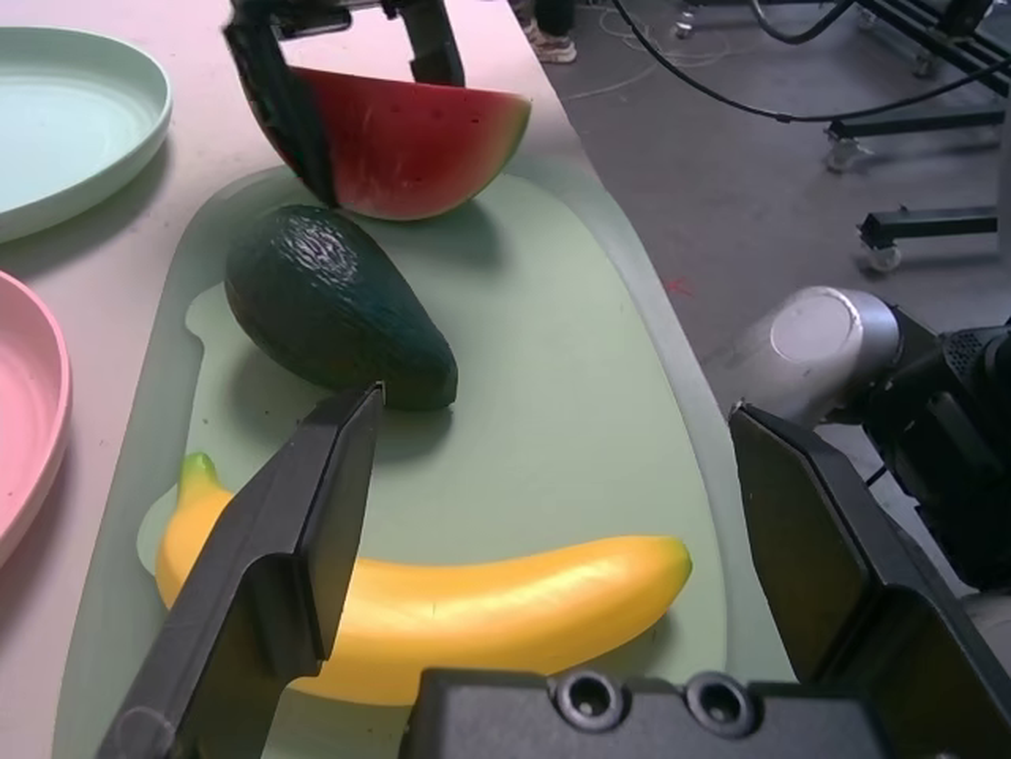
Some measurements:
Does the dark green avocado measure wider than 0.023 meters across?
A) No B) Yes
B)
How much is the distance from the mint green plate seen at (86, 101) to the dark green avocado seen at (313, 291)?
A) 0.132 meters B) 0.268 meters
B)
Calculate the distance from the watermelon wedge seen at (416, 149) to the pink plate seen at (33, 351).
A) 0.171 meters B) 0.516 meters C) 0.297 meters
A)
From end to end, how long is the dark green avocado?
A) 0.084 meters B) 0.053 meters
A)
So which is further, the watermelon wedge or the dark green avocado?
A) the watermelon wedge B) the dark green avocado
A)
